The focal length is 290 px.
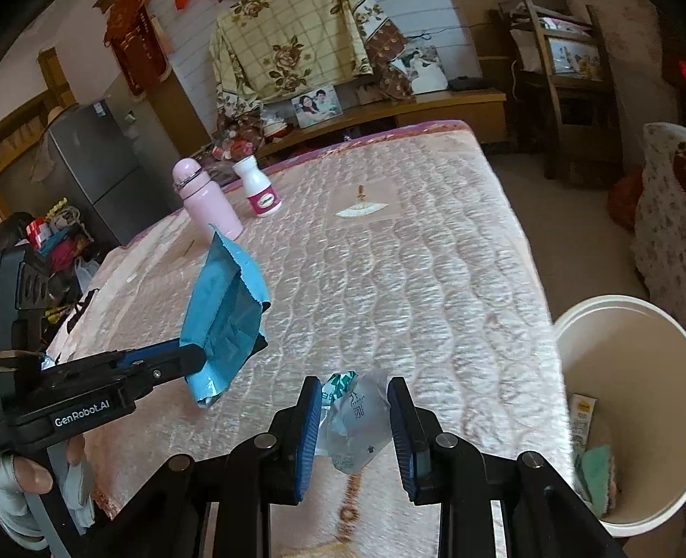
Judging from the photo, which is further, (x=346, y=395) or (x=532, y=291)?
(x=532, y=291)

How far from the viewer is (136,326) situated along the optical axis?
0.403 m

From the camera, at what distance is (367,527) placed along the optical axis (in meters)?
0.114

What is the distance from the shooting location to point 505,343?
0.169 metres

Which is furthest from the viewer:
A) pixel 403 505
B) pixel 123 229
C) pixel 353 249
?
pixel 123 229

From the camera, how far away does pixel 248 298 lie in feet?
0.451

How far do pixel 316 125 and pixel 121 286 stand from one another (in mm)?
1248

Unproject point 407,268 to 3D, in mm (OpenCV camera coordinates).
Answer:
(59, -10, 260)

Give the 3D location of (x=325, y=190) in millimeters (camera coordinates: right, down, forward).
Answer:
(-31, -152, 477)

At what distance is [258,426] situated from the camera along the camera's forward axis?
18.8cm

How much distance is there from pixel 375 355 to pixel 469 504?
157mm

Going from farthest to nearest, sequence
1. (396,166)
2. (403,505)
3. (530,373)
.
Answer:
1. (396,166)
2. (530,373)
3. (403,505)

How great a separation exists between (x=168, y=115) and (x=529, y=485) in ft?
7.921

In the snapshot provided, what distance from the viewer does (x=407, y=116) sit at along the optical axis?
1.195m

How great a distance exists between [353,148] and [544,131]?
1054 millimetres

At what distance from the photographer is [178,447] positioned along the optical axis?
0.195m

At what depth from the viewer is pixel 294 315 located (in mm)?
267

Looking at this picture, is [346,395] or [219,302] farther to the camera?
[219,302]

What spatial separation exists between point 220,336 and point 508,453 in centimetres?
17.9

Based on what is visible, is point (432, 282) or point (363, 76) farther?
point (363, 76)

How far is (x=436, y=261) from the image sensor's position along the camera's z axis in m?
0.253

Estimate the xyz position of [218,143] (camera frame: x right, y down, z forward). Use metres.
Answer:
(-0.767, -0.859, 1.527)

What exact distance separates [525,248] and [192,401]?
345 millimetres
